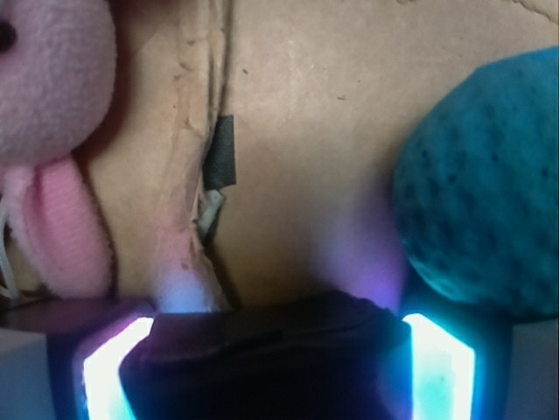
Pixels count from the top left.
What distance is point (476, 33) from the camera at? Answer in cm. 4.6 cm
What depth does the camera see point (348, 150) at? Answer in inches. 2.1 in
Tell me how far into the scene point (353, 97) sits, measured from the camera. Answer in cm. 5.0 cm
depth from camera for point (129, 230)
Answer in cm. 6.0 cm
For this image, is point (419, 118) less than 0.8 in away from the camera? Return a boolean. false
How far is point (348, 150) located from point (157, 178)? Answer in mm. 37 mm
